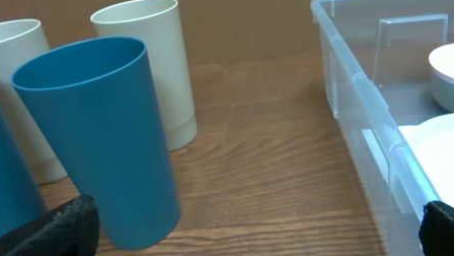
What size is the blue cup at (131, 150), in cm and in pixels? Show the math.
True size ≈ 17.7 cm
Endpoints: (67, 46), (176, 221)
Apparent size = √((176 - 67)² + (221 - 46)²) = 206 px
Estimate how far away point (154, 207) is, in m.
0.272
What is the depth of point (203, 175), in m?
0.357
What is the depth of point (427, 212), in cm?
9.3
